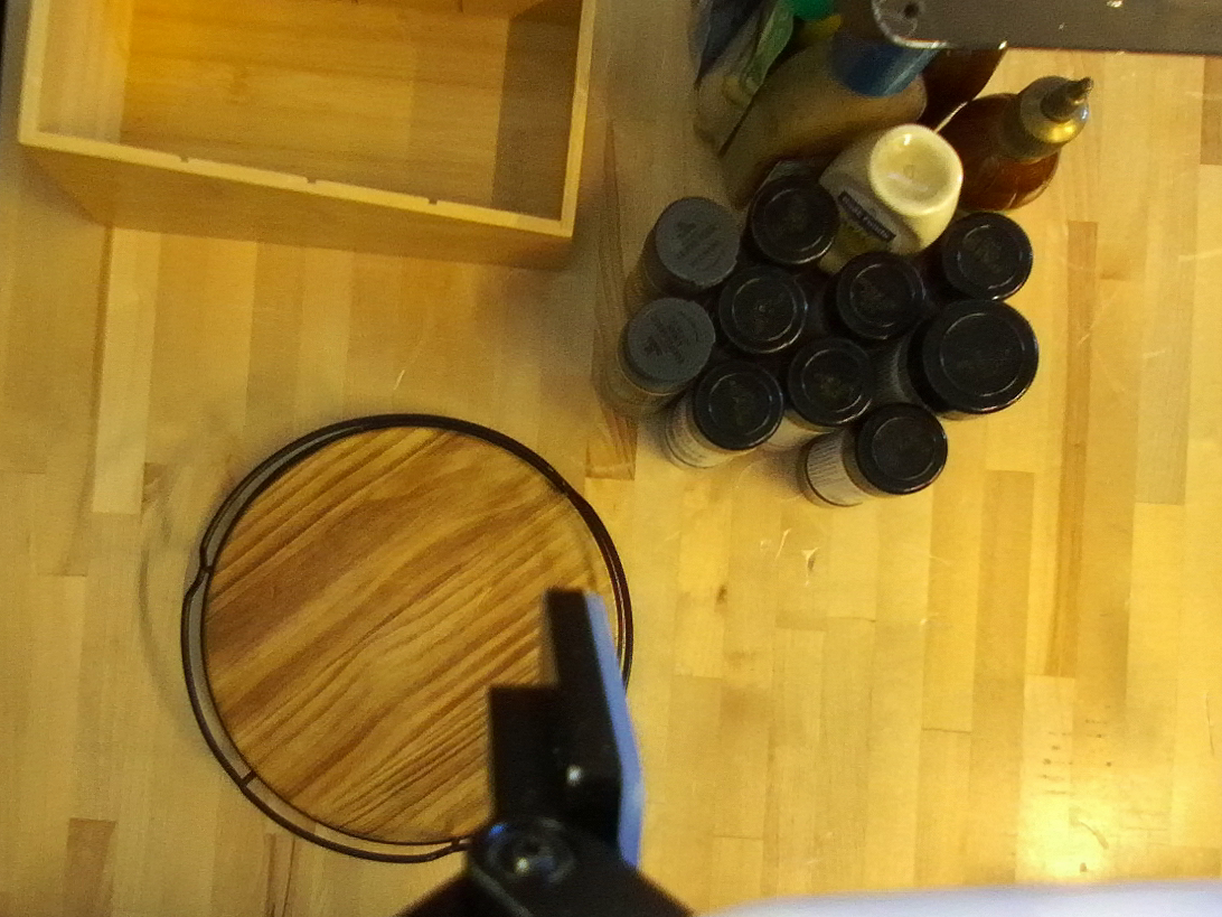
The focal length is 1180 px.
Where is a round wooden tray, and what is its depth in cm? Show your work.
Location: (389, 544)
Opposite edges: (238, 784), (542, 460)
Apparent span = sqrt((542 - 238)**2 + (784 - 460)**2) = 444 px
Physical span ~ 24.5 cm
Depth = focal length * physical span / apparent span = 1180 * 24.5 / 444 = 65.1 cm
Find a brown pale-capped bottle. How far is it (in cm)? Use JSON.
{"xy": [1008, 133], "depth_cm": 53.5}
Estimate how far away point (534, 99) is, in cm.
67.0
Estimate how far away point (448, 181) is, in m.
0.670
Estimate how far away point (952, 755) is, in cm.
66.6
